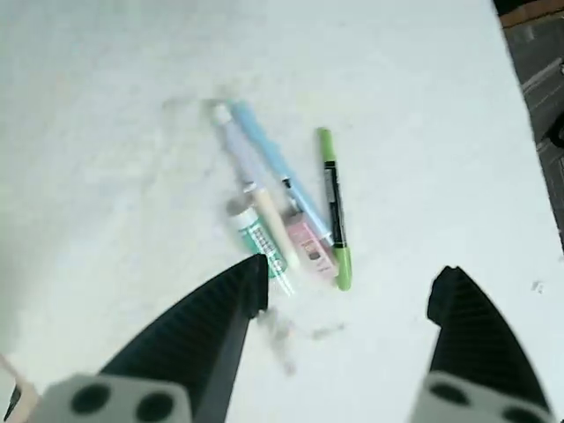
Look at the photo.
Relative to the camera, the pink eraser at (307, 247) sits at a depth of 33.7 centimetres.
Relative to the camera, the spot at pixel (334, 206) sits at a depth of 34.7 centimetres.
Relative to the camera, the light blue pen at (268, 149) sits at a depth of 32.2 centimetres.
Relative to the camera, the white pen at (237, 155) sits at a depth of 31.1 centimetres.
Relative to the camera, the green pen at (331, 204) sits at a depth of 34.7 centimetres.
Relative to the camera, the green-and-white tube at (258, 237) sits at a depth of 31.6 centimetres.
